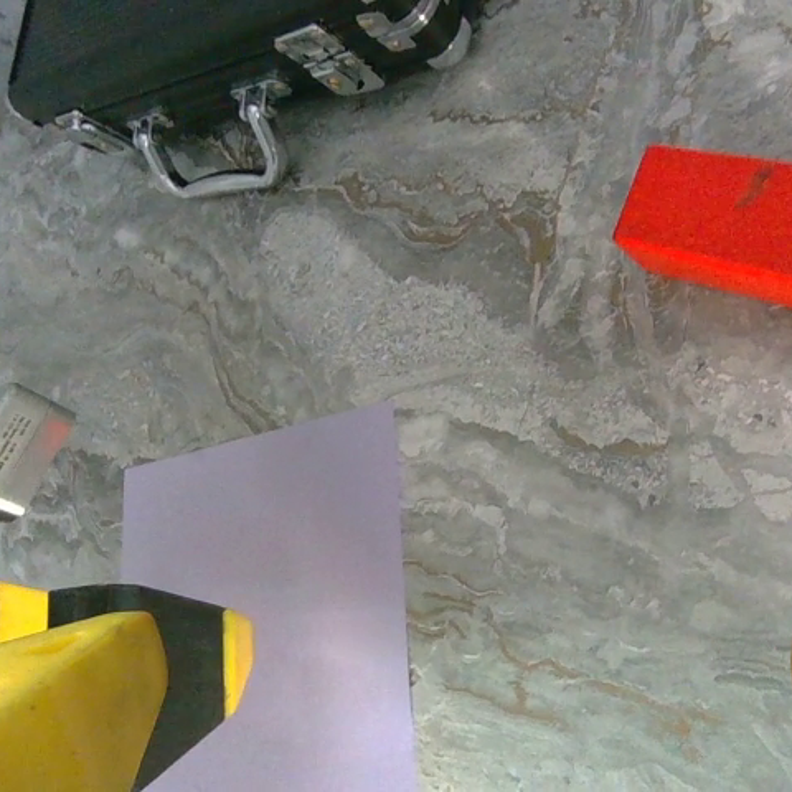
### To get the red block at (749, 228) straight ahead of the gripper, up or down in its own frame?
up

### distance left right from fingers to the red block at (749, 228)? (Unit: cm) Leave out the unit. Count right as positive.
6.9

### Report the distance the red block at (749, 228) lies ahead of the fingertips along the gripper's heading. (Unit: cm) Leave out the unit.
9.5

